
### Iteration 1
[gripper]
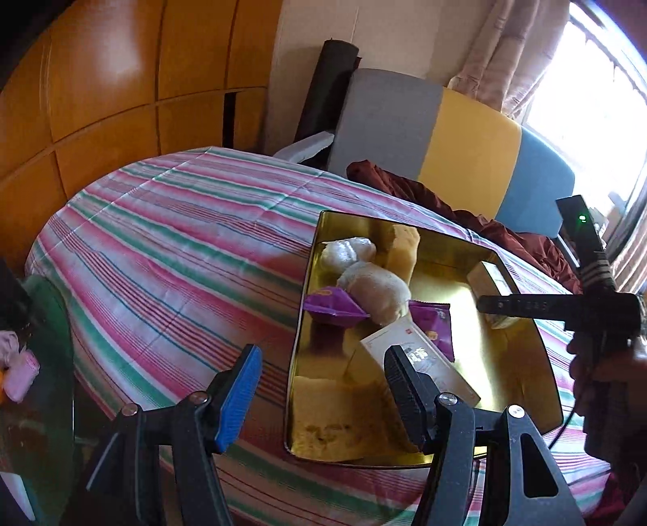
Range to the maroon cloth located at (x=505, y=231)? Estimated at 44.6 cm.
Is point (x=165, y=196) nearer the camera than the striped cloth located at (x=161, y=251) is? No.

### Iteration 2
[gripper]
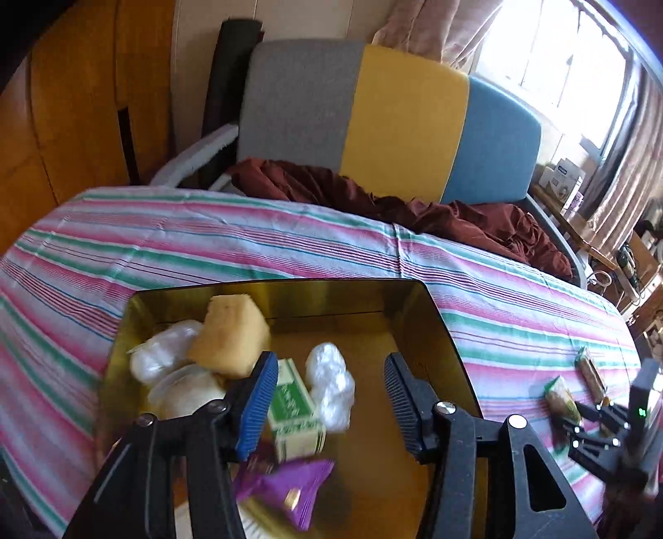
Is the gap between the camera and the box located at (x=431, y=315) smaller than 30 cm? Yes.

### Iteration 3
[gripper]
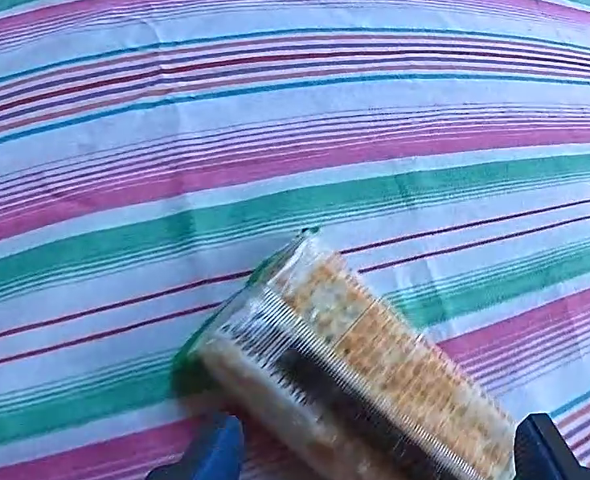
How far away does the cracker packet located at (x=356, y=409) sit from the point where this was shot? It's roughly 12.5 cm from the lens.
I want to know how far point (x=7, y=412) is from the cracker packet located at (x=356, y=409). Straight line: 10.4 cm.
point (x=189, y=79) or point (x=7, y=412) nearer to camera Point (x=7, y=412) is closest.

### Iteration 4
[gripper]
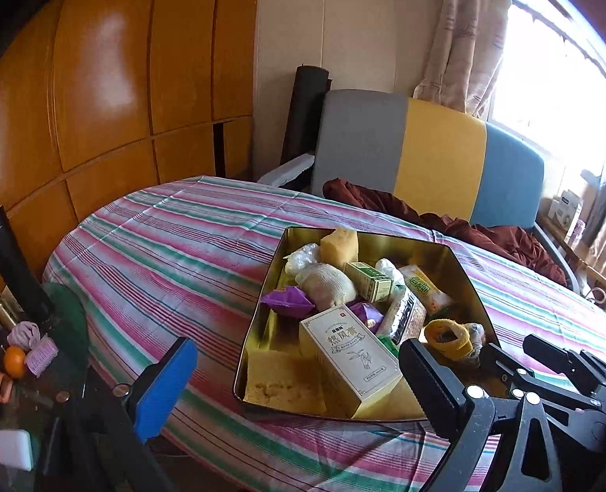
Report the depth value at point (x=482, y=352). Depth: 12.8 cm.
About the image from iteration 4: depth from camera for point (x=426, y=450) The camera is 14.3 cm from point (x=426, y=450).
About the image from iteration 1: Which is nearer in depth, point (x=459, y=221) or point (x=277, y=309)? Should be point (x=277, y=309).
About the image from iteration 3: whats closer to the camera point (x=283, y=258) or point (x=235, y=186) Looks like point (x=283, y=258).
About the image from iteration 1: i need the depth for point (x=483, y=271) Around 22.6 cm.
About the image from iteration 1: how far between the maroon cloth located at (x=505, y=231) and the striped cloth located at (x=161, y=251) Around 66.3 cm, point to point.
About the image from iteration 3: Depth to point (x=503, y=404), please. Depth: 15.1 cm.
